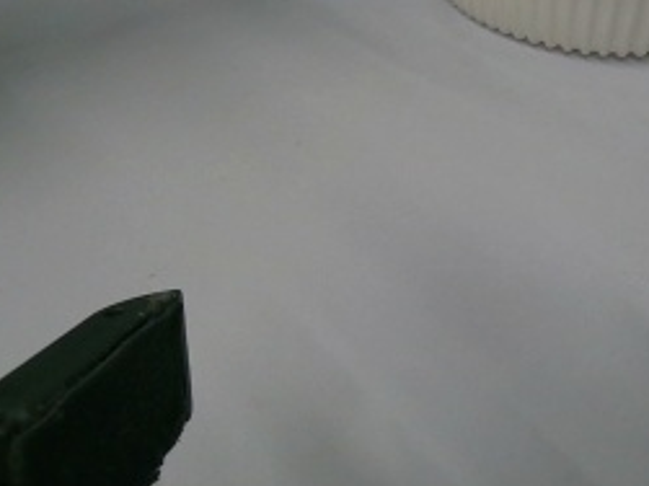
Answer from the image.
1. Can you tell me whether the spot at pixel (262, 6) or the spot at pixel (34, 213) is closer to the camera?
It's the spot at pixel (34, 213).
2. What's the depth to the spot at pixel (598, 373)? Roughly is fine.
Maybe 13cm.
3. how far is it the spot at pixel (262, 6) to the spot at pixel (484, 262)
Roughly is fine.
Approximately 21cm.
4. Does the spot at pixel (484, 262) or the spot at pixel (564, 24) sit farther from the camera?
I think the spot at pixel (564, 24).
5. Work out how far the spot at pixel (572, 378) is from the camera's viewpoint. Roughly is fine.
Estimated at 13cm.
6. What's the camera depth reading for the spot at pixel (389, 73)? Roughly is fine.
I'd say 24cm.
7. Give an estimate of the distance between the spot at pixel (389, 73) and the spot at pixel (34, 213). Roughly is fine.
My estimate is 15cm.
